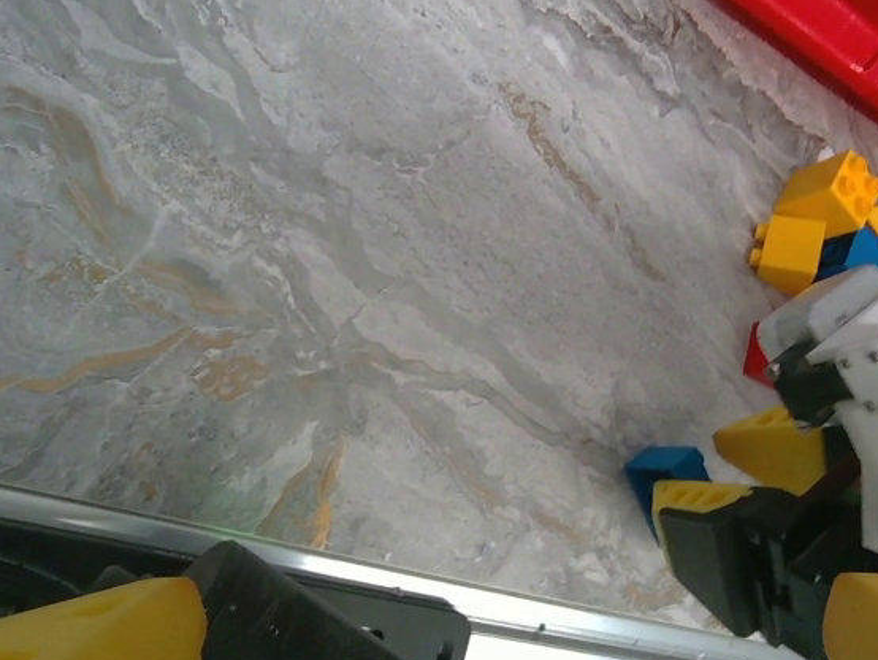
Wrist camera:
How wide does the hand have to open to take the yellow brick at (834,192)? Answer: 5 centimeters
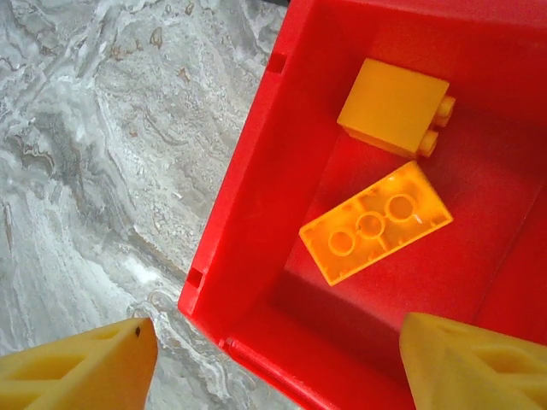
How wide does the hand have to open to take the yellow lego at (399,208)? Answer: 3 centimeters
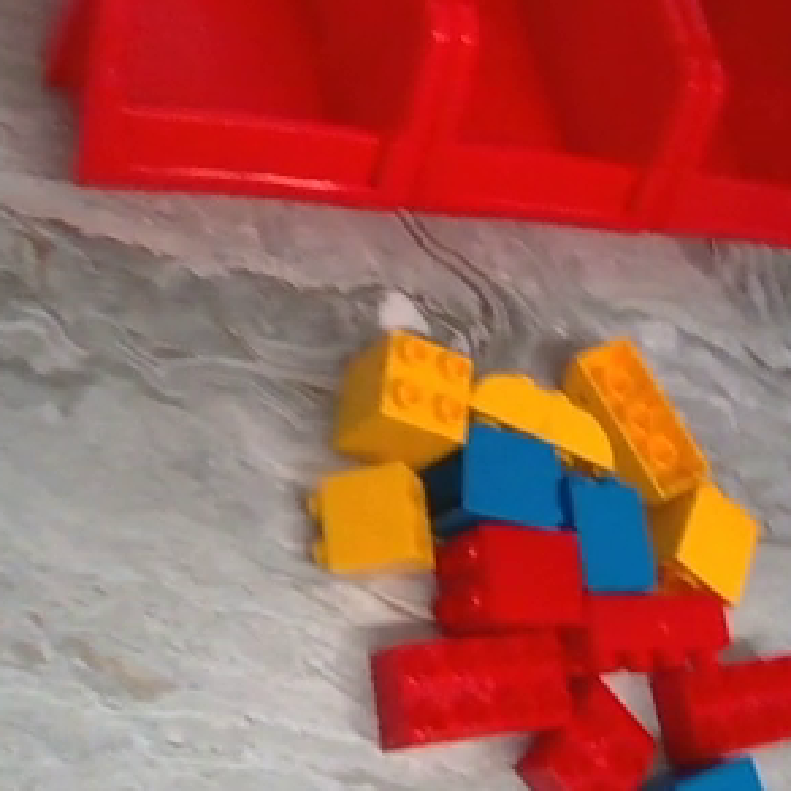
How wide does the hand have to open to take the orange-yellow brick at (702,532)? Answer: 4 centimeters
